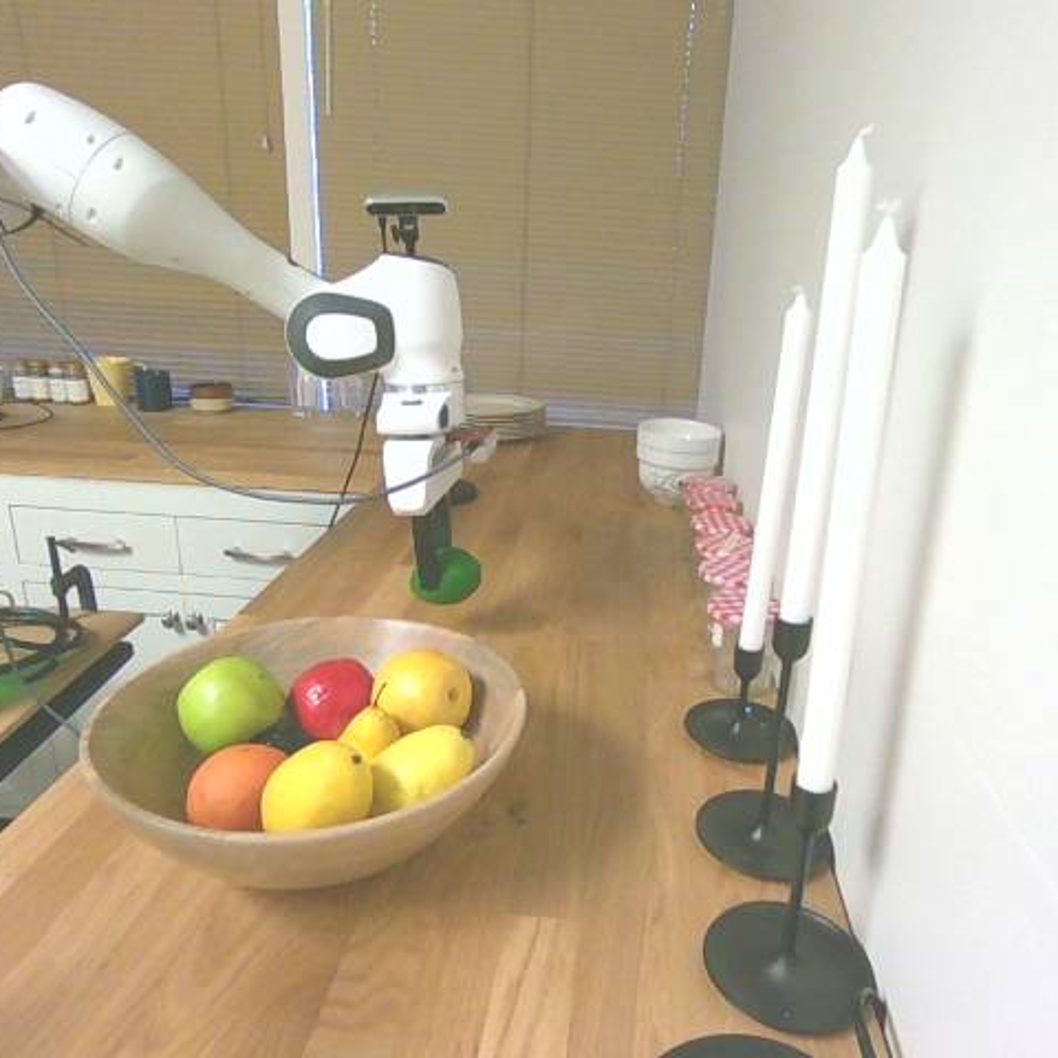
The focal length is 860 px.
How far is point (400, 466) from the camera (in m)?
0.848
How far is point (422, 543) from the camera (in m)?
0.927
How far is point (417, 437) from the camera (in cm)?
85.6
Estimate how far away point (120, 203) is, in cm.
80.3
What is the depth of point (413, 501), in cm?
85.3
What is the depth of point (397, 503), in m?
0.855
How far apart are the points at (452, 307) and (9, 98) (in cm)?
43.1
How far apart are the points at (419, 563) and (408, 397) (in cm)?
18.0
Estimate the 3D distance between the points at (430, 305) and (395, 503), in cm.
20.2
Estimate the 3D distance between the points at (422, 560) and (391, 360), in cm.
21.6
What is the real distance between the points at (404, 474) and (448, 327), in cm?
16.0
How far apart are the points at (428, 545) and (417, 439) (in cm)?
13.0
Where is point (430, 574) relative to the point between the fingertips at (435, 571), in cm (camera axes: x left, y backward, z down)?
0.0, 3.5, 0.1
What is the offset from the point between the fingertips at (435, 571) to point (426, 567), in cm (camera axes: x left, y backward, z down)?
0.4, 3.8, -0.7
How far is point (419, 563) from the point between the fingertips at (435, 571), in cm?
4.3
